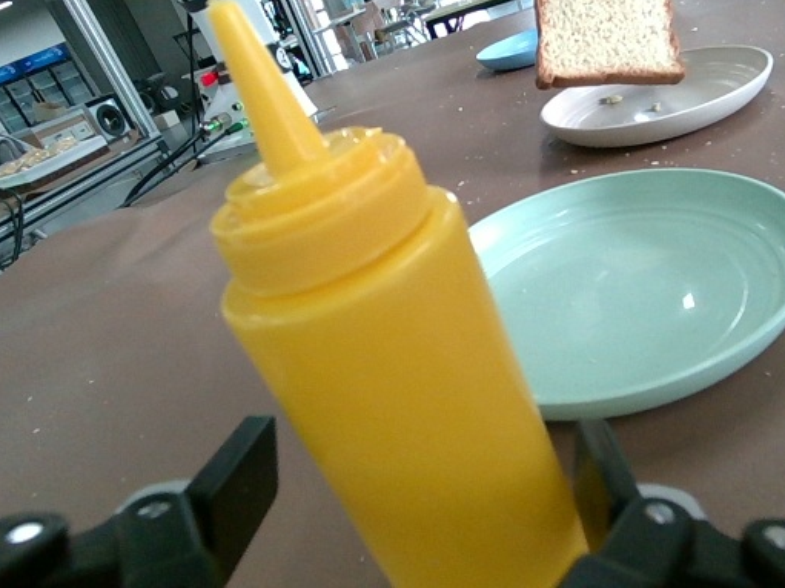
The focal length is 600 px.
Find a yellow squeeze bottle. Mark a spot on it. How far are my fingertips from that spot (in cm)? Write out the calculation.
Where the fingertips would meet: pixel (428, 438), depth ~ 16.4 cm
Yellow squeeze bottle: pixel (387, 358), depth ~ 9.6 cm
Forward = object depth - fingertip depth = 9.6 - 16.4 = -6.8 cm
Right of the fingertips ~ -0.2 cm
Down from the fingertips ~ -3.8 cm
Distance = sqrt(forward**2 + right**2 + down**2) = sqrt((-6.8)**2 + (-0.2)**2 + (-3.8)**2) = 7.8 cm
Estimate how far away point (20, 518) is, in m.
0.106
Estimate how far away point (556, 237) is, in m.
0.366
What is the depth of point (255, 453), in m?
0.140
